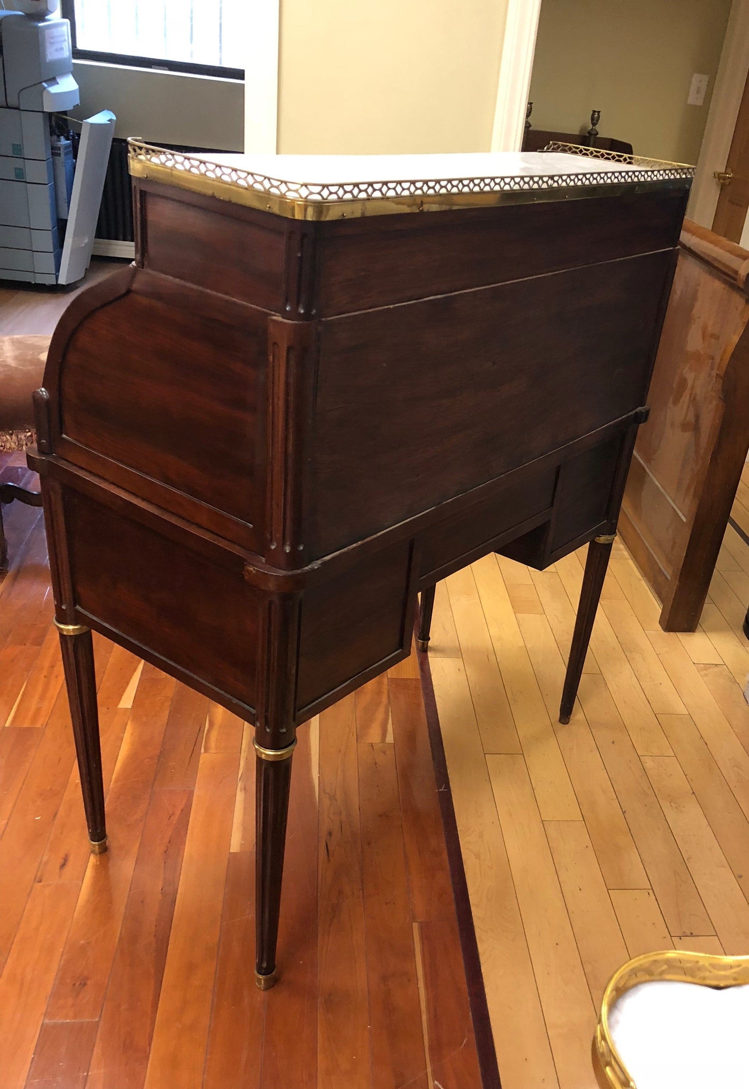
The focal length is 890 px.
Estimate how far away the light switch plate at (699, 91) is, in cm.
484.4
